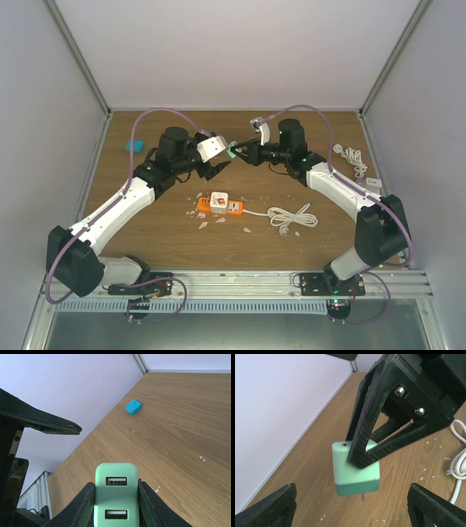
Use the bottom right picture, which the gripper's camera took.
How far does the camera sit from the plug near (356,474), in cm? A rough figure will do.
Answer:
12 centimetres
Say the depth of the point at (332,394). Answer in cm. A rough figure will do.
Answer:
70 centimetres
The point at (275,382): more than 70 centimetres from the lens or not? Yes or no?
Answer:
No
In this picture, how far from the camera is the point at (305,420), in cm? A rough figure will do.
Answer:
60 centimetres
